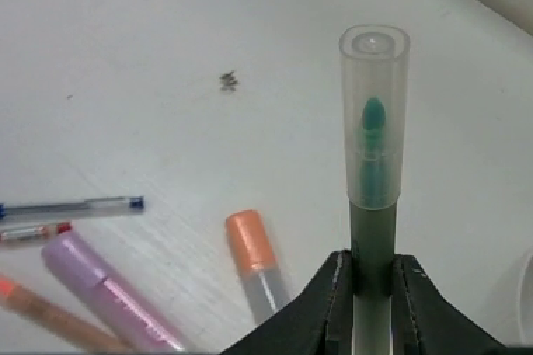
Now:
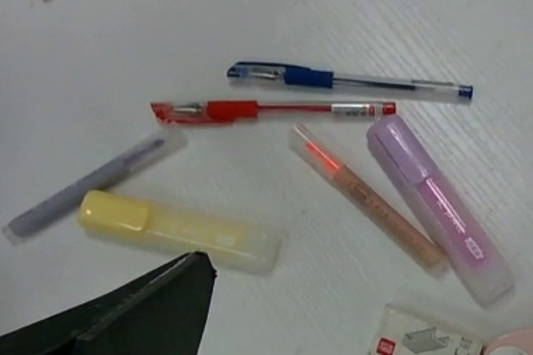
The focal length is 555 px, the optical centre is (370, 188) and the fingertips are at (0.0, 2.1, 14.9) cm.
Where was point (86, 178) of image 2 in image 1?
out of view
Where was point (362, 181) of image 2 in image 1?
[38, 296]
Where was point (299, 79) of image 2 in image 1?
out of view
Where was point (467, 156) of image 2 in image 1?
[145, 256]
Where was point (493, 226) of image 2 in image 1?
[175, 312]
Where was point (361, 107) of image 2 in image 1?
[33, 230]
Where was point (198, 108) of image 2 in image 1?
out of view
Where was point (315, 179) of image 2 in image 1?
out of view
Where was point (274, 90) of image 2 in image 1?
out of view
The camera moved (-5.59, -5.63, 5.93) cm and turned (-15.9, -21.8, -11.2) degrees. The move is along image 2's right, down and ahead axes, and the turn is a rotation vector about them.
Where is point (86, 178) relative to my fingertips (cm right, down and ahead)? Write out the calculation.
In image 1: out of view, so can't triangulate
Estimated depth: about 32.6 cm
Right of the camera: about -16.9 cm
Down from the camera: about -0.6 cm
From the fingertips = (right, down, depth) - fingertips = (-16.9, -0.6, 32.6) - (0.0, 2.1, 14.9) = (-16.9, -2.7, 17.7) cm
If I closed now, would that point be between the fingertips? no
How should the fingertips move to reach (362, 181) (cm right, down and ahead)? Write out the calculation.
In image 1: (38, 296)
Lens distortion: small
Corrected for the turn = (38, 296) rotated by (15.9, 21.8, 11.2) degrees = (283, 97)
Shift in y = 97 - 181 = -84 px
Pixels from centre = 97 - 188 = -91 px
Depth = (focal length * move down - pixels from centre * move ahead) / shift = (555 * (-5.63) - (-91) * 5.93) / (-84) = (-3124.65 - (-539.63)) / (-84) = -2585.02 / (-84) = 30.8 cm
Right of the camera = (x - centre x) * depth / focal length = (362 - 370) * 30.8 / 555 = -0.4 cm
Down from the camera = (y - centre y) * depth / focal length = (181 - 188) * 30.8 / 555 = -0.4 cm
From the fingertips = (right, down, depth) - fingertips = (-0.4, -0.4, 30.8) - (0.0, 2.1, 14.9) = (-0.4, -2.5, 15.9) cm
If I closed now, would that point be between the fingertips? no
